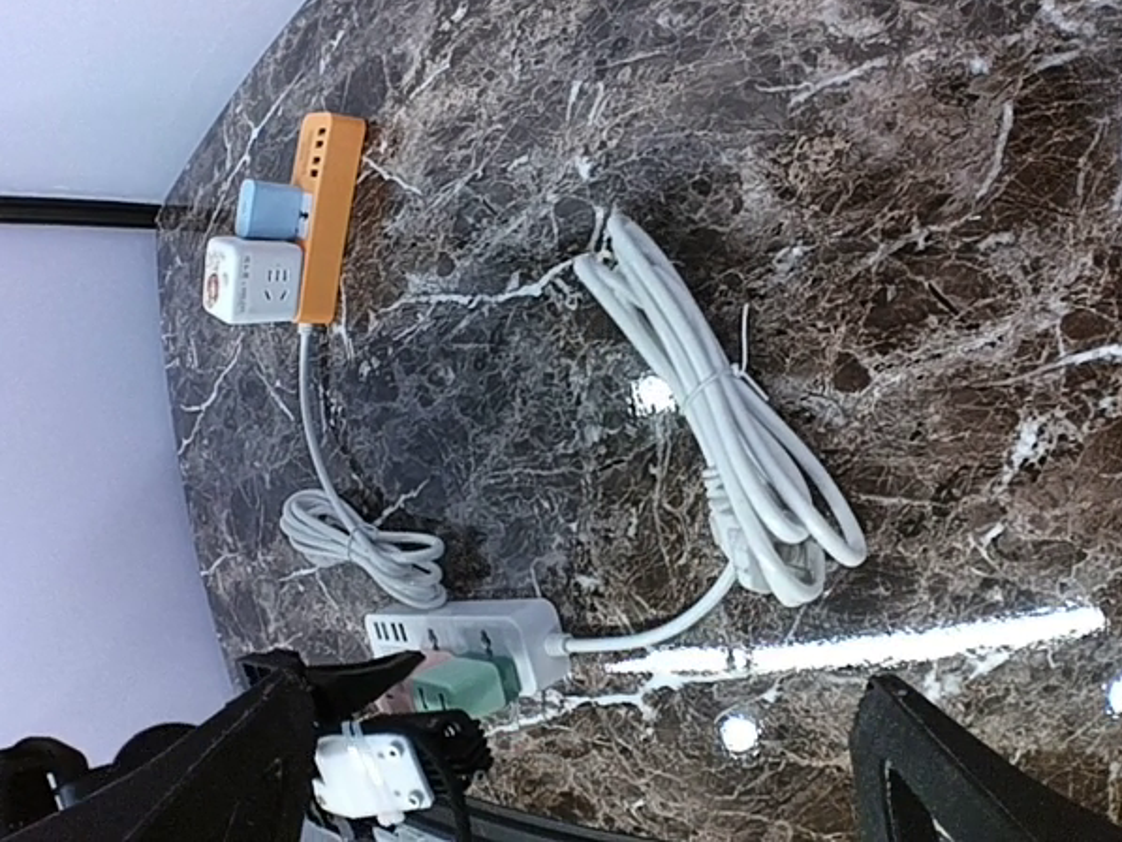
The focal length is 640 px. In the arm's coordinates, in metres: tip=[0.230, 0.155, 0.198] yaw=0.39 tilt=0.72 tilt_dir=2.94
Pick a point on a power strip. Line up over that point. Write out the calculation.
Power strip: pixel (515, 630)
Where the gripper would land: (861, 492)
Error right in the picture: about -0.167 m
Error up in the picture: about -0.091 m
Picture right, in the arm's axes = (cos(yaw), sin(yaw)) = (cos(0.39), sin(0.39)) = (0.925, 0.380)
Picture up, in the arm's axes = (-sin(yaw), cos(yaw)) = (-0.380, 0.925)
Move = error right * picture right + error up * picture up = -0.167 * (0.925, 0.380) + (-0.091) * (-0.380, 0.925) = (-0.120, -0.148) m
Goal = tip + move = (0.230, 0.155) + (-0.120, -0.148) = (0.110, 0.007) m
Length of the move = sqrt((-0.120)^2 + (-0.148)^2) = 0.191 m
Already lined up (within 0.02 m)? 0.191 >= 0.02, so no
